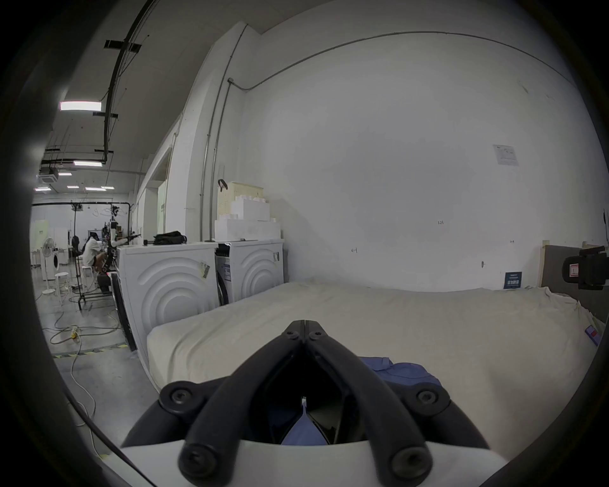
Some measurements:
[INFO] depth of the spot at pixel <253, 260>: 1.24 meters
[INFO] the spot at pixel <173, 184> → the spot at pixel <230, 235> length: 1.63 meters
[INFO] the spot at pixel <302, 277>-the spot at pixel <230, 235> closer to camera: the spot at pixel <230, 235>
[INFO] farther from viewpoint the spot at pixel <352, 104> vs the spot at pixel <183, 147>: the spot at pixel <183, 147>
[INFO] the spot at pixel <352, 104> → the spot at pixel <183, 147> length: 2.04 meters
[INFO] the spot at pixel <173, 184> observed depth: 1.87 meters
[INFO] depth of the spot at pixel <198, 240>: 1.70 meters
